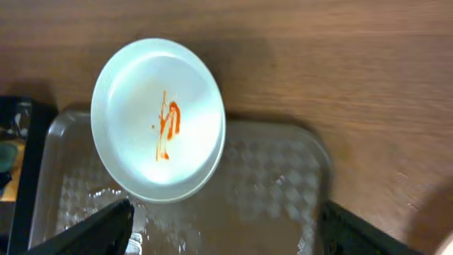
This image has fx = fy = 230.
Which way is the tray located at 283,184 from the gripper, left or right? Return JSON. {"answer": "right"}
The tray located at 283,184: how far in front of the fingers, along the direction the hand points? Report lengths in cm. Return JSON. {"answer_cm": 12.4}
